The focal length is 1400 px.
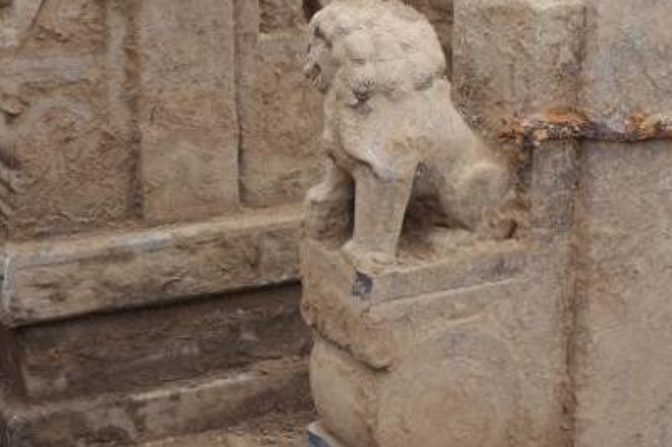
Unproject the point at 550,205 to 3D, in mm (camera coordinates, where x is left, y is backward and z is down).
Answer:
(-488, -3187, -40)

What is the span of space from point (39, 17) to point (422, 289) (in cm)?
271

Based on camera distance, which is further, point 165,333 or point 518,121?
point 165,333

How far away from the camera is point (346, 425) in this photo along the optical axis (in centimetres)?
321

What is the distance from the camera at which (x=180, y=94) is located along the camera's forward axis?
17.5 feet

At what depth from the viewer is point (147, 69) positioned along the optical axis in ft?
17.3

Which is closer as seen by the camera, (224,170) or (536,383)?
(536,383)

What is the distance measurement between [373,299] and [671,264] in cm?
77

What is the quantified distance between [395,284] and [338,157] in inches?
13.9

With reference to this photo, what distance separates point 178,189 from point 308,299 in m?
2.16

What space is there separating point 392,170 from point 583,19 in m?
0.53

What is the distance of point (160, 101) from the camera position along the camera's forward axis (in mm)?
5312

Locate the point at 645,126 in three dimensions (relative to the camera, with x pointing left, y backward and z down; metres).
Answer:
(-0.70, -3.14, -0.22)

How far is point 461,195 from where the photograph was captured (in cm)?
313

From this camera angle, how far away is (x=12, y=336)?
5.37 metres

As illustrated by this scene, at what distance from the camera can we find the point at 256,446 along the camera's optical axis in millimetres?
5289

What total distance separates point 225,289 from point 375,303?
7.89 ft

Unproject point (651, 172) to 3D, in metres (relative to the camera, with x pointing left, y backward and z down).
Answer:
(-0.73, -3.23, -0.12)

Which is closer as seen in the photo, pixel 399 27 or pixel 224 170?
pixel 399 27

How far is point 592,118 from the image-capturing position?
3.11 metres

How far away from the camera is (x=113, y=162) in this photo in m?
5.34
